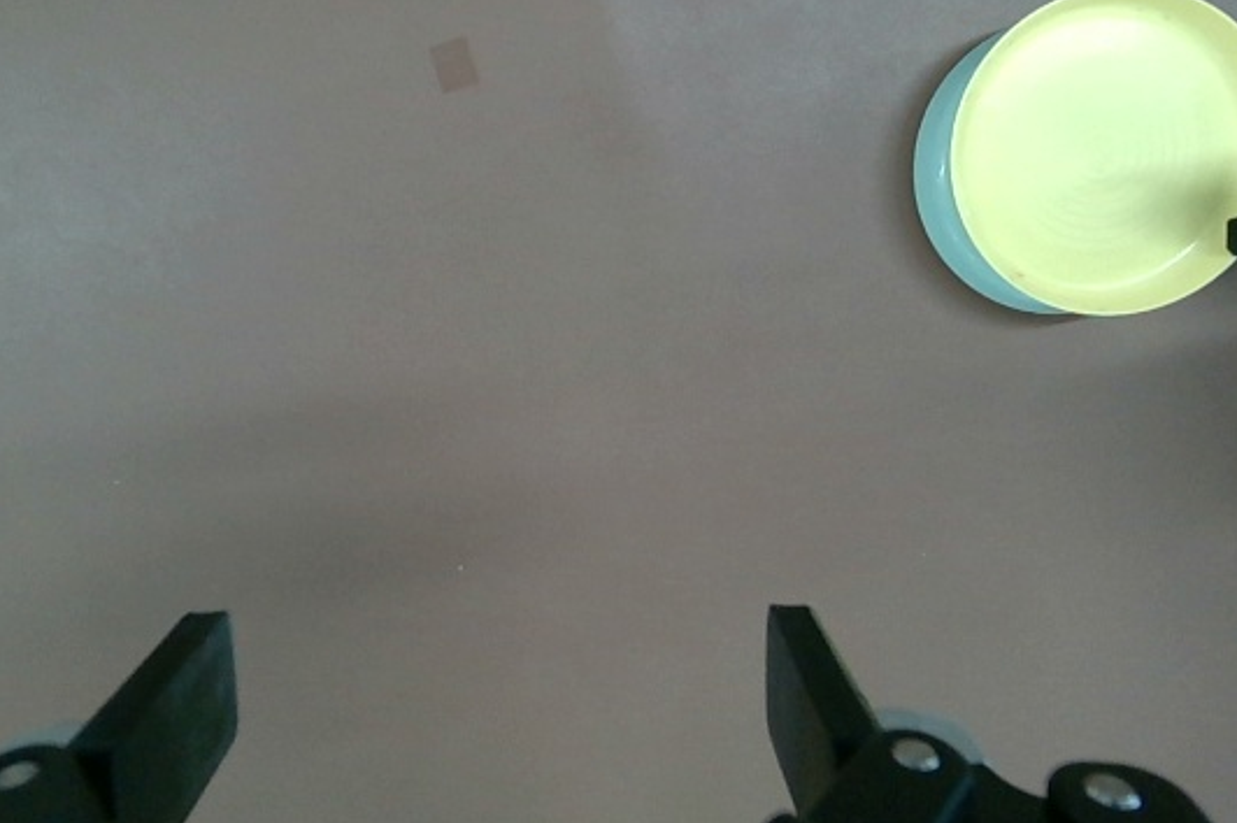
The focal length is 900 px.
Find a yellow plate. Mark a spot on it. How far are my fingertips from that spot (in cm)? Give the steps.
Where the fingertips would meet: pixel (504, 625), depth ≈ 16.4 cm
Yellow plate: pixel (1119, 122), depth ≈ 52.4 cm
Ahead = object depth − fingertip depth = 52.4 − 16.4 = 36.0 cm
Right of the fingertips ≈ 33.8 cm
Down from the fingertips ≈ -15.7 cm
Total distance = √(ahead² + right² + down²) = √(36.0² + 33.8² + (-15.7)²) = 51.8 cm
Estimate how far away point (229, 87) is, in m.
0.551
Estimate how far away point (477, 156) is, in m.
0.553
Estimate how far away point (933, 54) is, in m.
0.543
